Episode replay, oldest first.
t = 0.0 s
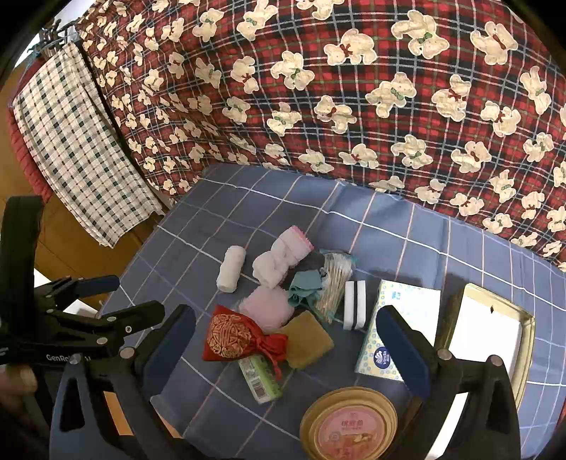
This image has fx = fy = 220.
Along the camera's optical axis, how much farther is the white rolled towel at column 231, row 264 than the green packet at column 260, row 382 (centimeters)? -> 13.6
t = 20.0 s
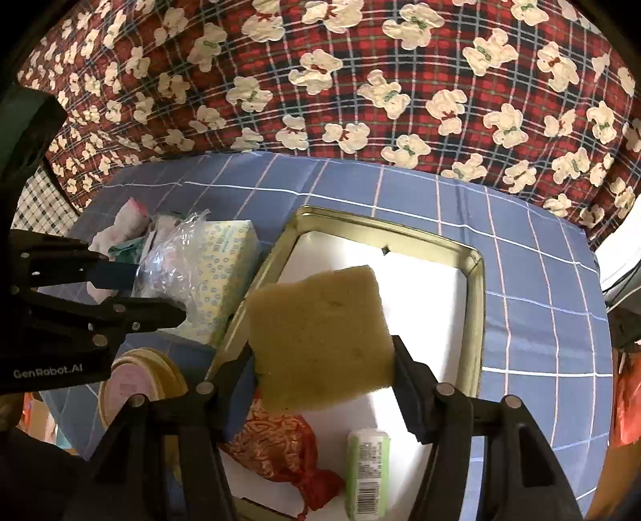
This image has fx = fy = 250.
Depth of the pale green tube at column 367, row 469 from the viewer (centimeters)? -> 12.0
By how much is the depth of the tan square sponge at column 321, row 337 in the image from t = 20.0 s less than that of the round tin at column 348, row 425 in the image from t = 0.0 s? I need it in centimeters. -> 7.3
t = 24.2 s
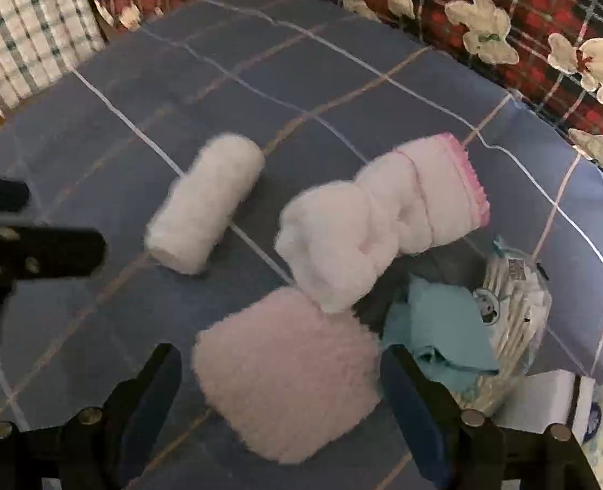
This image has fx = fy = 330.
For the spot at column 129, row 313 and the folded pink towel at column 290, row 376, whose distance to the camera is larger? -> spot at column 129, row 313
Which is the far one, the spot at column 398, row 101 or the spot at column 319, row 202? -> spot at column 398, row 101
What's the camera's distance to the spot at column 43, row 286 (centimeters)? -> 16.6
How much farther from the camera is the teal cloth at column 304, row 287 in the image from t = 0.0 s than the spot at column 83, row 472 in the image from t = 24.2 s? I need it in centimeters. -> 24.4
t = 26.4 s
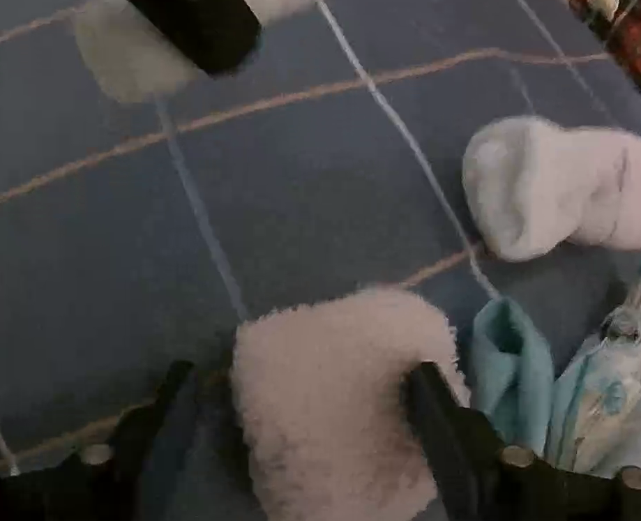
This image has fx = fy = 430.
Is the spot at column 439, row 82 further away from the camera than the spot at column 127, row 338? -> yes
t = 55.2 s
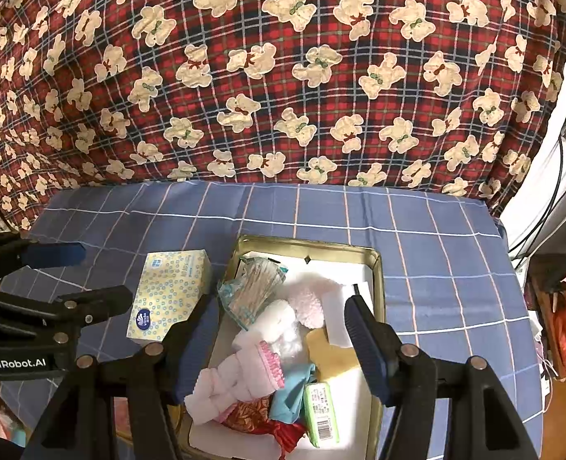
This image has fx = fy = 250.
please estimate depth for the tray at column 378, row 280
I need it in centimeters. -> 30.1
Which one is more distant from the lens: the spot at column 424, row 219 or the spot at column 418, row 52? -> spot at column 424, row 219
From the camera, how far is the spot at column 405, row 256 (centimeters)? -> 37.7
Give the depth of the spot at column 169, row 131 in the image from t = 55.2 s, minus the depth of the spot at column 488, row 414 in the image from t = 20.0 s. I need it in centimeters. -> 34.1
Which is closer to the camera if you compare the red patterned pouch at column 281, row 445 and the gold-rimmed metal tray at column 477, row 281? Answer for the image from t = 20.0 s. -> red patterned pouch
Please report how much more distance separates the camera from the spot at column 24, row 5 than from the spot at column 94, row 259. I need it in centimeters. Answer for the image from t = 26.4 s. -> 2.2
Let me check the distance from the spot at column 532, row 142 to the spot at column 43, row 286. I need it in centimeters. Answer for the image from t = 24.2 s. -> 38.8
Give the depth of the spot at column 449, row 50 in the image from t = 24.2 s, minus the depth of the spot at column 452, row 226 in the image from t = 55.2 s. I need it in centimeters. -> -14.6
